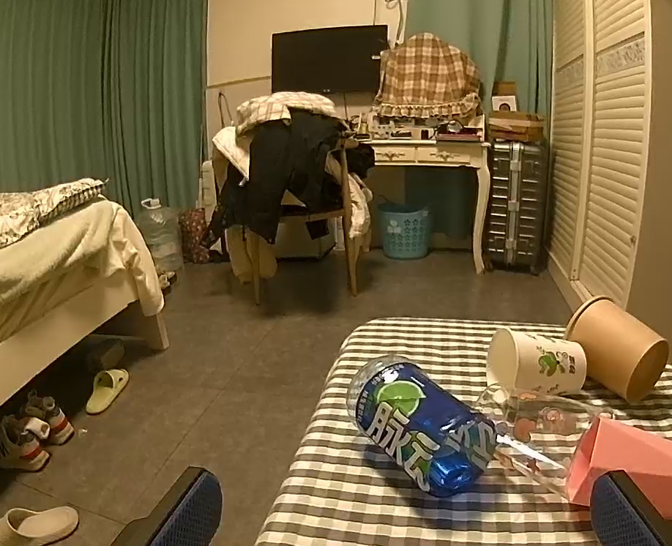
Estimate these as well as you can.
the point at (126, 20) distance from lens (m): 2.99
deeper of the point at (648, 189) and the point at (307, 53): point at (307, 53)
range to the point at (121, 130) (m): 3.30
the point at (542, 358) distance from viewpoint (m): 0.36
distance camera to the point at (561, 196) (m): 2.19
